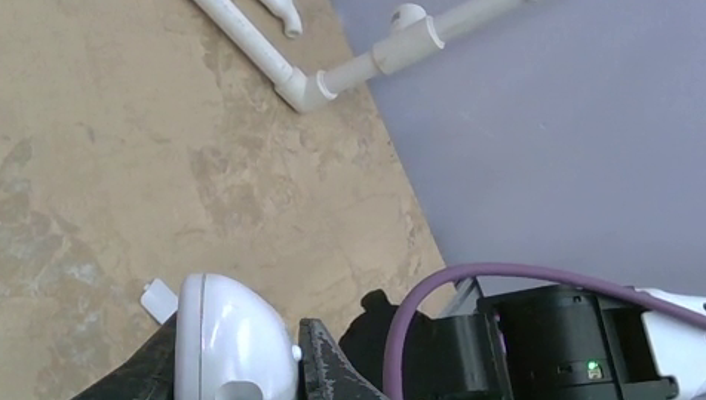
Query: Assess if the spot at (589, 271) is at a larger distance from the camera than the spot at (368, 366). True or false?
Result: true
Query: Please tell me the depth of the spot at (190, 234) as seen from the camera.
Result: 510 mm
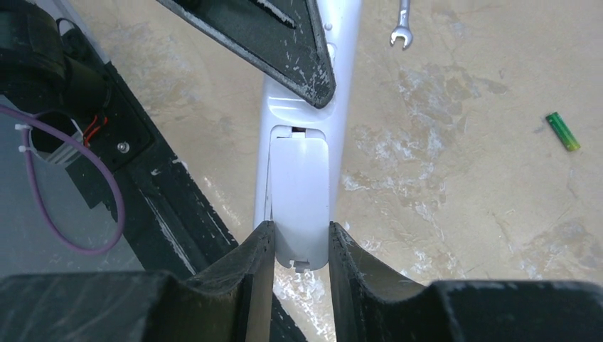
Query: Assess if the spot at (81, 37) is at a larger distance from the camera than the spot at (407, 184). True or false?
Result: true
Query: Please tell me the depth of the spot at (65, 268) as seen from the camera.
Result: 373 mm
